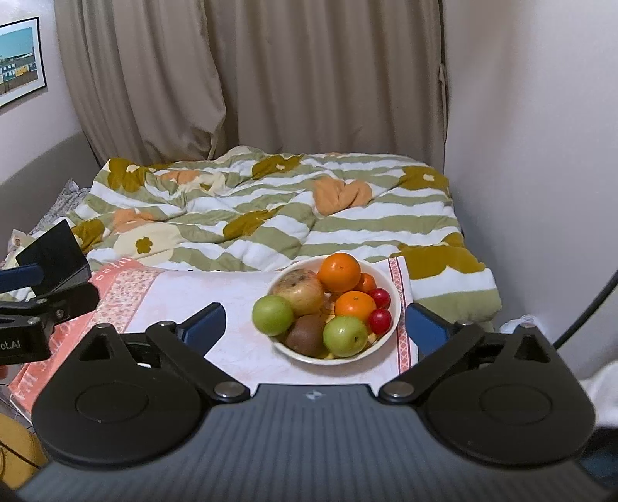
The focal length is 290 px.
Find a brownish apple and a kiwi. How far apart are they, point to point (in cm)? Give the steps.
Brownish apple: at (303, 291), depth: about 38.2 cm
Kiwi: at (306, 336), depth: about 34.7 cm
Gap across the image: about 5.2 cm
Depth gap = 38.2 - 34.7 = 3.5 cm
Distance = sqrt(gap across the image^2 + depth gap^2) = sqrt(5.2^2 + 3.5^2) = 6.3 cm
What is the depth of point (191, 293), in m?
0.479
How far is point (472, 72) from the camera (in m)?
0.841
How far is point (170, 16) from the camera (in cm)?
97.0
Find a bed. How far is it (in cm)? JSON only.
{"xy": [270, 216], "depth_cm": 95.1}
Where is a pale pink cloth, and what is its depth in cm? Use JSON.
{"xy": [240, 336], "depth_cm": 40.4}
